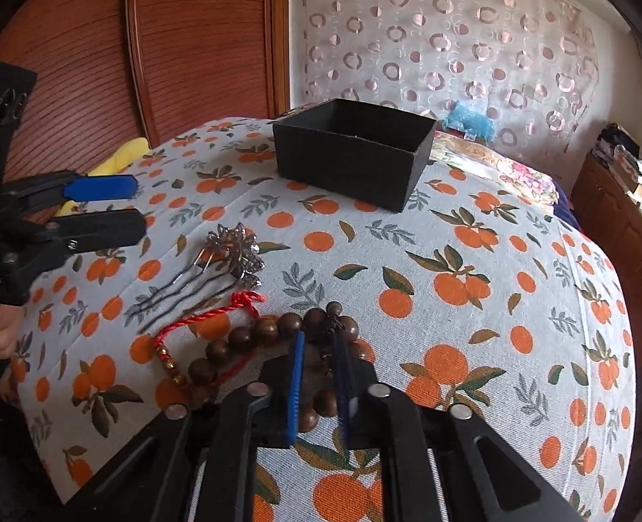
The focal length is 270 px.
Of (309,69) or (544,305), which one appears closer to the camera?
(544,305)

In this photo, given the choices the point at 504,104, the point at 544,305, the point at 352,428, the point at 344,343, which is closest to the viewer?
the point at 352,428

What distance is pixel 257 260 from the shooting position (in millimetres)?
165

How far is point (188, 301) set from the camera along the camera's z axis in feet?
0.504

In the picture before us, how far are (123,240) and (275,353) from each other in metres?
0.097

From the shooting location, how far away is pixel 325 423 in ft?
0.354

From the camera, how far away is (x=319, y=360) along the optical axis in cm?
13.0

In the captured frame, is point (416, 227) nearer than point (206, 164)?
Yes

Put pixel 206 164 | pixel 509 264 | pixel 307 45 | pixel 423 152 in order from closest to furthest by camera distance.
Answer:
1. pixel 509 264
2. pixel 423 152
3. pixel 206 164
4. pixel 307 45

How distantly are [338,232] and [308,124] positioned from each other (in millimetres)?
139

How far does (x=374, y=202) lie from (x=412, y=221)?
3.6 cm

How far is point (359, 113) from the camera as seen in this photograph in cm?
28.1

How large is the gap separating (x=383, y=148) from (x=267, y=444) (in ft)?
0.625

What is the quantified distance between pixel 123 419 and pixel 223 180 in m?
0.232

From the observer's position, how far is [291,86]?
6.515 feet

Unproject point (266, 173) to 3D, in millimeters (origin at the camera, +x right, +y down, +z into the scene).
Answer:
(-56, -91, 261)

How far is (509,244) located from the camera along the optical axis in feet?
0.635

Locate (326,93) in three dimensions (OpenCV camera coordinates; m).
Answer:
(0.053, -1.410, 1.916)

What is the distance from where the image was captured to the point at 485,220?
215mm

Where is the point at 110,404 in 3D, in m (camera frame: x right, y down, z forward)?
(-0.124, 0.082, 0.102)

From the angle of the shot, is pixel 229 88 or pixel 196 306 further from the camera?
pixel 229 88

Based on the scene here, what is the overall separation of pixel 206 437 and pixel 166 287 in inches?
5.12

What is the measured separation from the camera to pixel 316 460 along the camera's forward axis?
0.313 ft
